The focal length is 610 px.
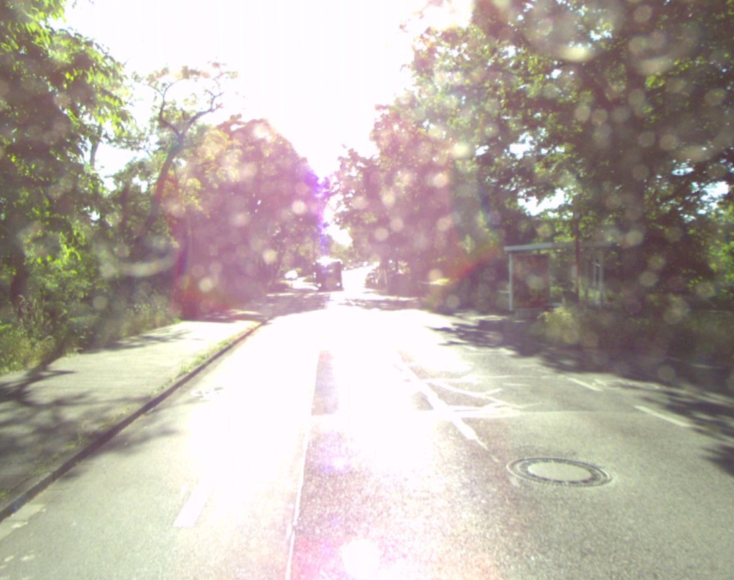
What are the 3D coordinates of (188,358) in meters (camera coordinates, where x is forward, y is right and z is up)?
(11.93, -3.61, -1.37)

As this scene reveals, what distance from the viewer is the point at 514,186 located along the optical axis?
26.6 metres

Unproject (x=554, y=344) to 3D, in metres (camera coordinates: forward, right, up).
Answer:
(13.53, 3.99, -1.18)

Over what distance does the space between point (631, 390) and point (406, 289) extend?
3933 cm

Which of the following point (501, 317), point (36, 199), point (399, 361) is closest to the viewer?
point (36, 199)

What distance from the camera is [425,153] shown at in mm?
26900

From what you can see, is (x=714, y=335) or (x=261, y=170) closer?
(x=714, y=335)

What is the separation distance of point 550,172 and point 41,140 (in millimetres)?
26079

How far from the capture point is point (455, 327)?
1942 cm

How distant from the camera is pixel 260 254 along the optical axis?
50.9 m

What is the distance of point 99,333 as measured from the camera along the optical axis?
13.4 meters

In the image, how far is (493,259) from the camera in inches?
2663

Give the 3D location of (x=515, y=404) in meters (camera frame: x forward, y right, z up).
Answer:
(7.99, 1.85, -1.46)

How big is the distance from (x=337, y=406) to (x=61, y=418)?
332 cm

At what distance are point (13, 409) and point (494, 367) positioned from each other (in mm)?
7523

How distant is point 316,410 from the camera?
7.68m

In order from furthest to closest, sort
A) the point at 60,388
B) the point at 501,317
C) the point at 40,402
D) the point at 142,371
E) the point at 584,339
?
the point at 501,317 → the point at 584,339 → the point at 142,371 → the point at 60,388 → the point at 40,402

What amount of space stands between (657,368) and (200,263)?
34127 mm

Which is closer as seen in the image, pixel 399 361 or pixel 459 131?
pixel 399 361

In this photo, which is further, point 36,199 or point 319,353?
point 319,353

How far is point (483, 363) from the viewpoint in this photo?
37.4 ft

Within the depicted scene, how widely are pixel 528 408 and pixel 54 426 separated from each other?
219 inches

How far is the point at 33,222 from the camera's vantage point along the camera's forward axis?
39.0 feet
